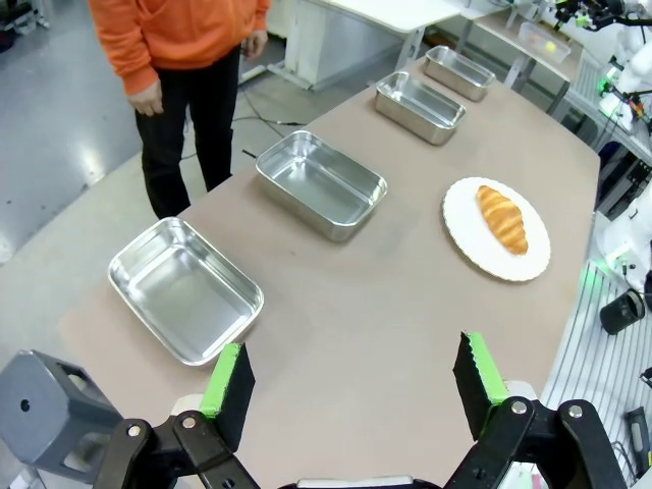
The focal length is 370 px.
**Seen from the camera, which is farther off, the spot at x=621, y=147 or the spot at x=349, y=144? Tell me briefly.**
That would be the spot at x=621, y=147.

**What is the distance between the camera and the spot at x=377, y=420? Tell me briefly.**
Somewhere near 41.8 cm.

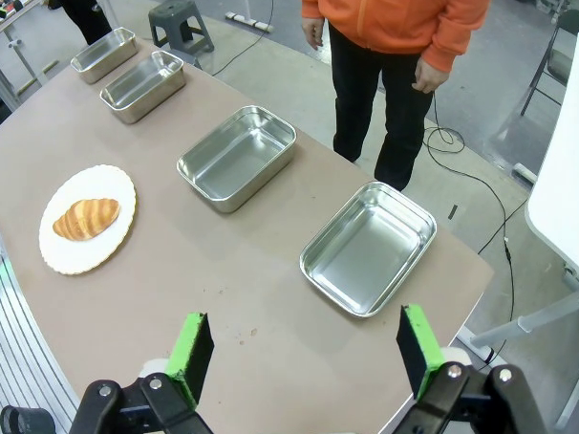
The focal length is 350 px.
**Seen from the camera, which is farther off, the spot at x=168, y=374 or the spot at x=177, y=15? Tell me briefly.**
That would be the spot at x=177, y=15.

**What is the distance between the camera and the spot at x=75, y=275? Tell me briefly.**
Somewhere near 51.5 cm.

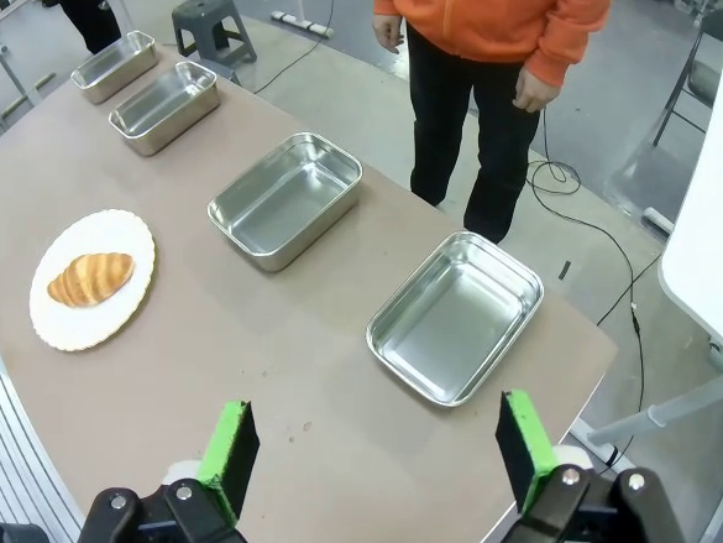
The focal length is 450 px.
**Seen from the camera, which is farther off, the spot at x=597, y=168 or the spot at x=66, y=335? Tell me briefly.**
That would be the spot at x=597, y=168.

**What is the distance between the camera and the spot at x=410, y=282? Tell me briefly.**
Somewhere near 48.0 cm.

